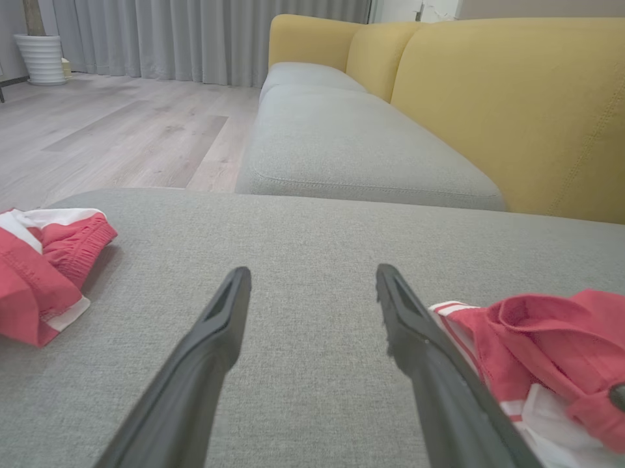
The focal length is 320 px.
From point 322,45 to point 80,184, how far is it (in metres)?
2.130

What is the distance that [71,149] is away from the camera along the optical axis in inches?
59.03

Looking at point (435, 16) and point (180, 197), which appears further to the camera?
point (435, 16)

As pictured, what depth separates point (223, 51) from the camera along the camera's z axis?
3345mm

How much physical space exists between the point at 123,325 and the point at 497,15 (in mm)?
1775

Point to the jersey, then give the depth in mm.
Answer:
[572, 351], 155 mm

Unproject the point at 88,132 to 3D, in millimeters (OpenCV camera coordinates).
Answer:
(-1224, -559, 1720)

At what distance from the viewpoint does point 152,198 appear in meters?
0.406

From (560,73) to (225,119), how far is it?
6.644 ft

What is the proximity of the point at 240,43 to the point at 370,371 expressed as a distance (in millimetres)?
3842

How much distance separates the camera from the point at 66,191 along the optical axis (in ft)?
3.758

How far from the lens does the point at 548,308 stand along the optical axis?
0.565 ft

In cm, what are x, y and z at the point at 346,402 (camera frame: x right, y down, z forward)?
(2.1, 10.5, 19.2)

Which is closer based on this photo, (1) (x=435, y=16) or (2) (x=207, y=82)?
(1) (x=435, y=16)

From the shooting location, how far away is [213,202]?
0.411 m

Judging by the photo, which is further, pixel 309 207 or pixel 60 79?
pixel 60 79

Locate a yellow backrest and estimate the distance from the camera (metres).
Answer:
(553, 103), 0.626 metres

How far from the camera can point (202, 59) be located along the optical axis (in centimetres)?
337.5

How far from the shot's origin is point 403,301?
88 mm
